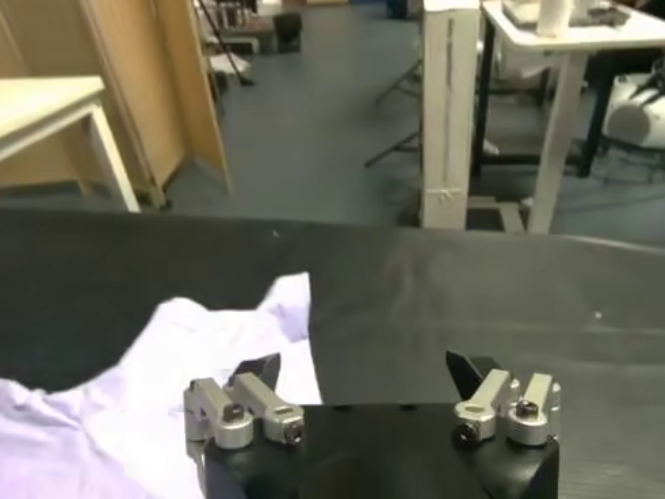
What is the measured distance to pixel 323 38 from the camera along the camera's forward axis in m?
4.979

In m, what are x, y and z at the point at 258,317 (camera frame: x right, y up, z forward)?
(-0.056, -0.052, 0.339)

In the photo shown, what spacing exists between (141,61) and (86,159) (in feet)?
1.879

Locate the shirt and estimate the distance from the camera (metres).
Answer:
[111,422], 0.289 metres

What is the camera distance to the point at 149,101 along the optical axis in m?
2.034

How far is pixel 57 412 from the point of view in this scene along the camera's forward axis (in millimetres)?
298

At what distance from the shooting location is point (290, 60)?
437.9cm

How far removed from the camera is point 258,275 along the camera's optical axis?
402mm

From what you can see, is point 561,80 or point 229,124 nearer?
point 561,80

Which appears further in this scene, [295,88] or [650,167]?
[295,88]

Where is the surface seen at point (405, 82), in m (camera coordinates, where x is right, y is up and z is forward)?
(0.569, 1.297, 3.458)

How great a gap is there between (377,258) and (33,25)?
2.050 meters

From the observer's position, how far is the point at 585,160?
2.000 meters

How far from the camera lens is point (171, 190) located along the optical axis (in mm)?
2340

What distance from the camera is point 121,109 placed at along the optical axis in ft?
6.125

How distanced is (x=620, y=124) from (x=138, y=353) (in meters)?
2.574

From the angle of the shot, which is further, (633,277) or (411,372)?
(633,277)

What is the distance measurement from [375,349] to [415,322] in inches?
1.57
